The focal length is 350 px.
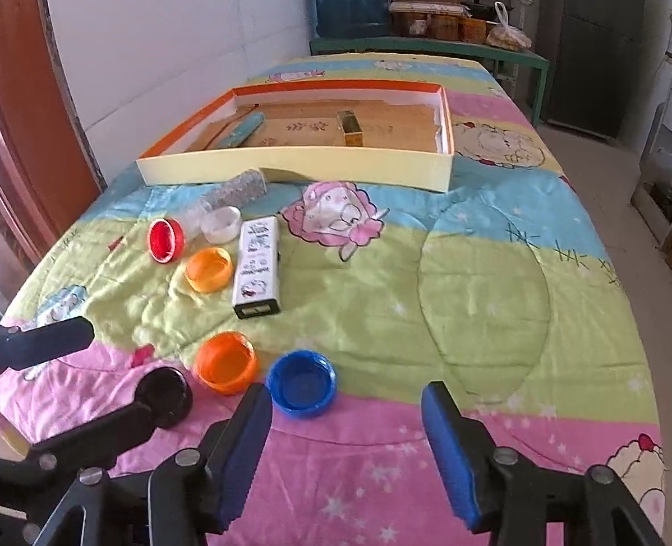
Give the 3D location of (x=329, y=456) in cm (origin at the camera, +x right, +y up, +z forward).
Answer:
(-0.3, -7.6, 12.9)

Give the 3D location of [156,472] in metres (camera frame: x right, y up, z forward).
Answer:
(-0.043, -0.046, 0.063)

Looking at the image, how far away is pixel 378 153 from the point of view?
0.247m

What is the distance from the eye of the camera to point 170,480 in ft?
0.202

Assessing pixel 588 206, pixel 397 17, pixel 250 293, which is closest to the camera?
pixel 250 293

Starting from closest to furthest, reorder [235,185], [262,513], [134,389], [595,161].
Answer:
[262,513] → [134,389] → [235,185] → [595,161]

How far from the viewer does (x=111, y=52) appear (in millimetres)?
294

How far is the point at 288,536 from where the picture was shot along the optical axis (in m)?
0.104

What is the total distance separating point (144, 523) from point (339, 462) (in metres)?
0.088

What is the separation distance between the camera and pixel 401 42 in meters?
0.935

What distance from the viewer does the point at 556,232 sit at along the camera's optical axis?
0.220 meters

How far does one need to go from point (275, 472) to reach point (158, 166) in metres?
0.294

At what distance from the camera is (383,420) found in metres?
0.138

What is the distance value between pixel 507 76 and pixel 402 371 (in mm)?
2249

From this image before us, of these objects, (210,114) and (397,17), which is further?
(397,17)

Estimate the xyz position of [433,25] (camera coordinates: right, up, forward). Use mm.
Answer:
(321, 860, 924)

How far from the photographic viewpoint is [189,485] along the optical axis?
0.205 ft

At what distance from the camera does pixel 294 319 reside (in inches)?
7.14

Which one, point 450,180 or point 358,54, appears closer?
point 450,180

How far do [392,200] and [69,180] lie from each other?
1.142 ft

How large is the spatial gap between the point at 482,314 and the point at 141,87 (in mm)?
484

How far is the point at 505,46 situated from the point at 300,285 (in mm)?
1186

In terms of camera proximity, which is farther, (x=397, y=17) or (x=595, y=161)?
(x=595, y=161)
